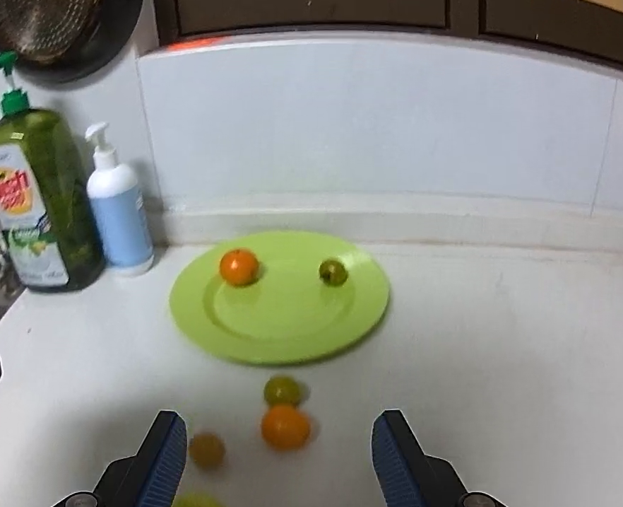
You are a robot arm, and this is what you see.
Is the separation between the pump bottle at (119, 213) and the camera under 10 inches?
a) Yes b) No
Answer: b) No
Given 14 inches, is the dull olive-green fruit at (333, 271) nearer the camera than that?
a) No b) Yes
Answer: a) No
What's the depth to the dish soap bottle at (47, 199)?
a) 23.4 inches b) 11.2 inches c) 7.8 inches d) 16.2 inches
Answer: d) 16.2 inches
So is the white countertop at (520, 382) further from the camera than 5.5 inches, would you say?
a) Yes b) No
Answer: a) Yes
